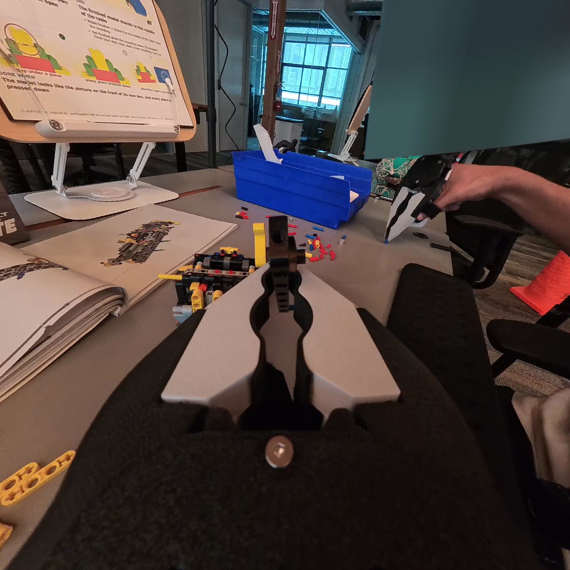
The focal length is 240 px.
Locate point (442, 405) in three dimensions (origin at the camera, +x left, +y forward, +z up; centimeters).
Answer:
(-4.1, 6.2, -3.1)

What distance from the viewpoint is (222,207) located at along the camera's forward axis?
0.535 meters

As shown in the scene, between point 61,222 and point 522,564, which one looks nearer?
point 522,564

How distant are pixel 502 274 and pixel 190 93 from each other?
16.868ft

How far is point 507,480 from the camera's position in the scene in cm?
15.2

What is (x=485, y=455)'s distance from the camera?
162mm

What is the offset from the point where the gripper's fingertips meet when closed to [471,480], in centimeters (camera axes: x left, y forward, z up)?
(-3.8, -10.4, -5.4)

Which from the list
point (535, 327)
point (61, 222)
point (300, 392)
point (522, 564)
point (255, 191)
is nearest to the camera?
point (522, 564)

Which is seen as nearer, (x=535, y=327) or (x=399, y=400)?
(x=399, y=400)

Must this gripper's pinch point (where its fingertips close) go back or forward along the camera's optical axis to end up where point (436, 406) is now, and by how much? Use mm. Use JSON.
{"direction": "back", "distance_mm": 91}

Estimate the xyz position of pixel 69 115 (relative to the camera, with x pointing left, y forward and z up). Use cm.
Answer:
(29.9, 33.1, 23.5)

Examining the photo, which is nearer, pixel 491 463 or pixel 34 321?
pixel 491 463

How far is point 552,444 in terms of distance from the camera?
0.213 metres

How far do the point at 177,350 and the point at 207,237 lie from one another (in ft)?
1.164

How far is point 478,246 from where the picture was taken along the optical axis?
3.094 ft

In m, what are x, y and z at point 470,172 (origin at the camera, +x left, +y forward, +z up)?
(-0.312, 0.403, 0.189)

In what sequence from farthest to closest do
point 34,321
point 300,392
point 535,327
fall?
point 535,327, point 34,321, point 300,392

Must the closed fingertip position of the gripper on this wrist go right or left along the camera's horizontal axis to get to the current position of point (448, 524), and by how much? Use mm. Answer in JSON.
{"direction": "right", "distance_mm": 28}

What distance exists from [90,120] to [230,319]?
1.474ft

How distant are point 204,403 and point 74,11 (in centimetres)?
56.7

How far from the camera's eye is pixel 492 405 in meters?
0.194

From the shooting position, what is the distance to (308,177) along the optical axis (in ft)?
1.568

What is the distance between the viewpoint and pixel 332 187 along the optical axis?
0.465 meters

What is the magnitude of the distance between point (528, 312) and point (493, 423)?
7.014 feet

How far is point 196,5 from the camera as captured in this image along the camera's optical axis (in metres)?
3.660

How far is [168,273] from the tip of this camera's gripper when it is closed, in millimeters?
214

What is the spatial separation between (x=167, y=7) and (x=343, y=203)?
197.65 inches
